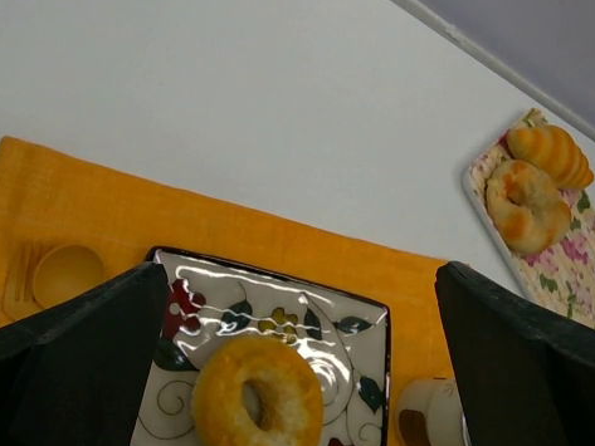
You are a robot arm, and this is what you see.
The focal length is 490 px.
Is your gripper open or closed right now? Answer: Open
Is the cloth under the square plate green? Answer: No, the cloth is orange.
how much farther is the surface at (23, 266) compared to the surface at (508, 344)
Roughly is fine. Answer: 8 inches
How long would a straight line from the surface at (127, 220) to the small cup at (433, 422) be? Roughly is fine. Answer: 11 inches
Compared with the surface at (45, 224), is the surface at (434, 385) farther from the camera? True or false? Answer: true
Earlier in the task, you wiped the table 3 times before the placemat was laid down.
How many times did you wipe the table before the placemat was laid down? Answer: 3 times
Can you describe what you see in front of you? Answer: A white table has an orange cloth placemat on it, with a patterned square plate holding a ring-shaped bread. A floral tray at the right holds another ring-shaped bread and a croissant-like roll. A spoon and fork lie on the left of the placemat, and a cup is partly visible near the bottom right.
